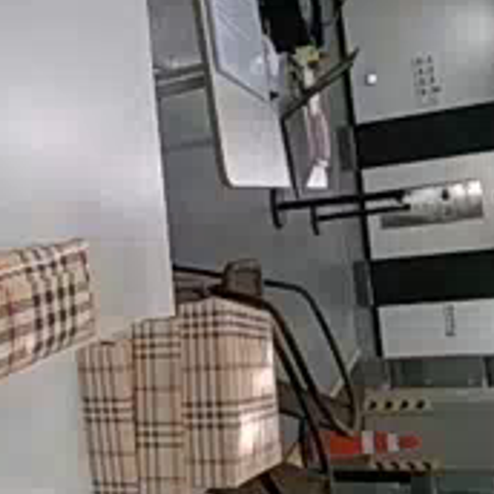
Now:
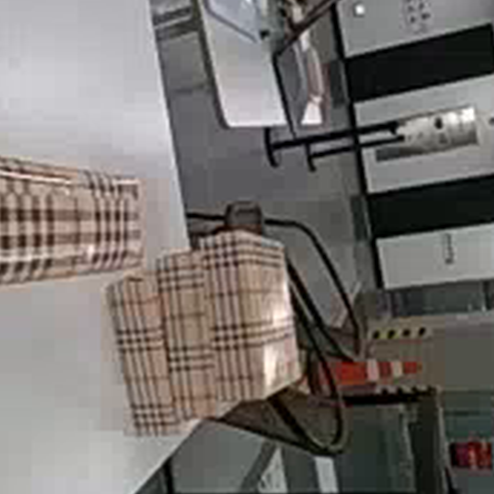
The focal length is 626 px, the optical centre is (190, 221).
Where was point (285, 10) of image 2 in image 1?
[296, 73]
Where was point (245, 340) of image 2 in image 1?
[220, 419]
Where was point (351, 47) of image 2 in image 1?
[362, 115]
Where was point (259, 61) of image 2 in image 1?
[266, 121]
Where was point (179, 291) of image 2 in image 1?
[153, 360]
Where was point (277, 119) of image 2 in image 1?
[281, 180]
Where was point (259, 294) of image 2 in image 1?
[240, 369]
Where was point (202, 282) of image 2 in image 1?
[179, 353]
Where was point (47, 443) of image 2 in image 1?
out of view
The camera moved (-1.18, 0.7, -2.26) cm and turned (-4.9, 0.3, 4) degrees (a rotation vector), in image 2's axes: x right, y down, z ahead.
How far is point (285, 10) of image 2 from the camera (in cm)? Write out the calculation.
In image 1: (296, 73)
Lens distortion: small
Corrected for the turn = (296, 73) rotated by (4.9, -0.3, -4) degrees = (282, 8)
Disparity in x = 282 - 285 = -3 px, too small to triangulate
Estimated depth ≈ 176.2 cm
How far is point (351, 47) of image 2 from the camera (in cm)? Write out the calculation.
In image 1: (362, 115)
Lens distortion: small
Corrected for the turn = (362, 115) rotated by (4.9, -0.3, -4) degrees = (352, 47)
Disparity in x = 352 - 351 = 1 px, too small to triangulate
Estimated depth ≈ 884.2 cm
